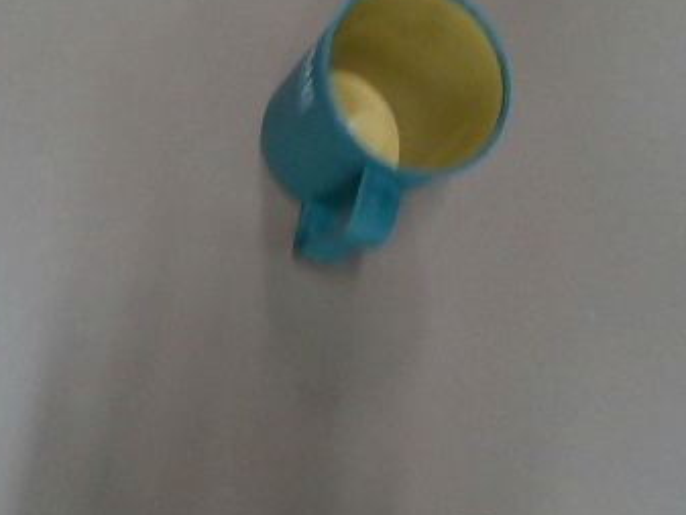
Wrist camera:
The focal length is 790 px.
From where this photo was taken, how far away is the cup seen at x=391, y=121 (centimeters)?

Around 38 centimeters.

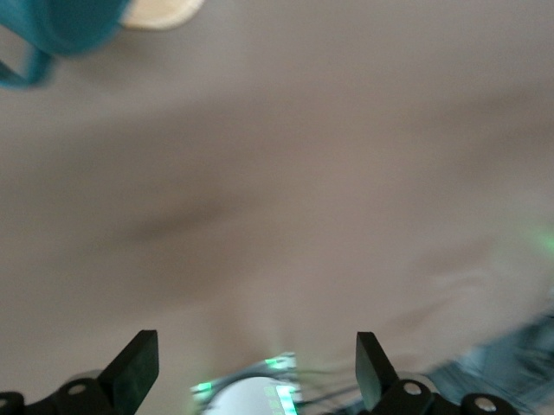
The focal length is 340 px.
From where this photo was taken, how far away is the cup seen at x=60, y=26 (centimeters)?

Around 24 centimeters.

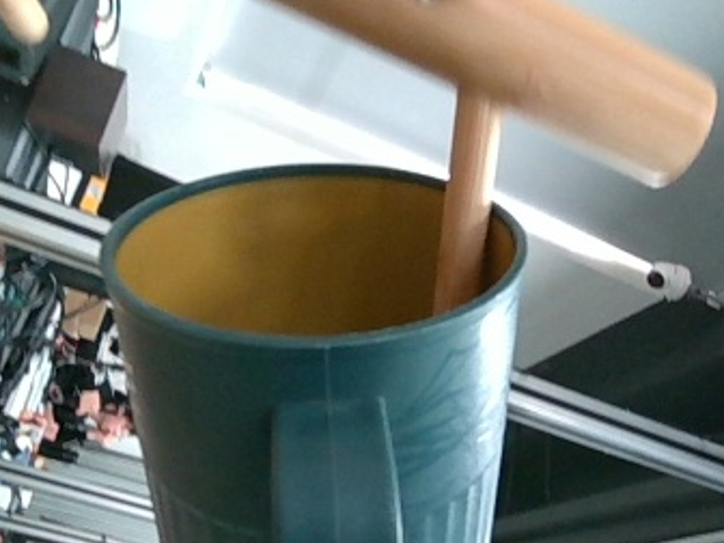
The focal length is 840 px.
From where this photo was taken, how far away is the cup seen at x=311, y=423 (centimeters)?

Around 13 centimeters.

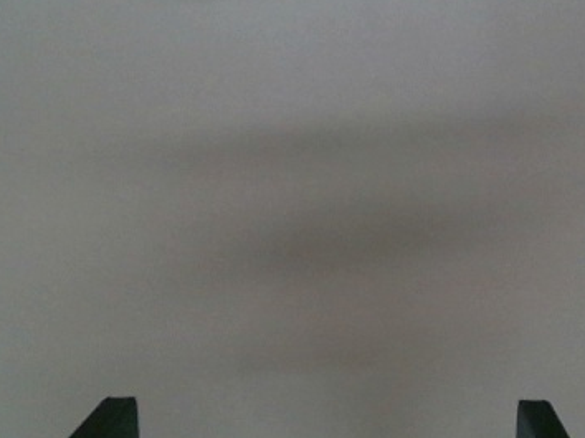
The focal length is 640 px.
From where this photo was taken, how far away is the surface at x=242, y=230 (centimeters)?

Around 60 centimeters.

